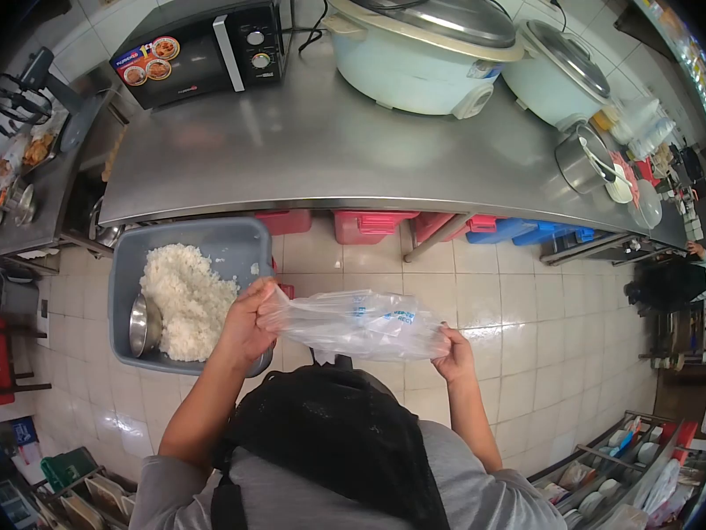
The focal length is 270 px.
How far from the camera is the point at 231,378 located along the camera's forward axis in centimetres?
30.4

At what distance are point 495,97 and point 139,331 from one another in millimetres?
1248

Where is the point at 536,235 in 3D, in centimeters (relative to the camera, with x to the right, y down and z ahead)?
(110.7, -18.8, 136.9)

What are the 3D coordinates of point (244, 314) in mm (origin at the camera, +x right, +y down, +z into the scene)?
(-141, 63, 330)

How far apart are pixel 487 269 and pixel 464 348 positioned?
1.141 m

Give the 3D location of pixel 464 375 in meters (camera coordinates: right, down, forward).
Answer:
(0.202, 0.197, 0.433)

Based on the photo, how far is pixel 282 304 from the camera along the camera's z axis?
35.5 cm

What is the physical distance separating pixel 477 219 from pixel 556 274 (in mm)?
1117

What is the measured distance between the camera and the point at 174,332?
55.7 cm

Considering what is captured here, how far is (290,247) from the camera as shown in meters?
1.373

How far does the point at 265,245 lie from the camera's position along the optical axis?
1.945ft

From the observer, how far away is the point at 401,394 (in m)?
1.262

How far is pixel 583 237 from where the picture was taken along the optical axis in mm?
957

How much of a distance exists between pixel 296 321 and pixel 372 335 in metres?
0.113

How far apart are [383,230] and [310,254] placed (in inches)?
23.11

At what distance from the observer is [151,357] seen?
55.1 cm

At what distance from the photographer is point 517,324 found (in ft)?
4.513
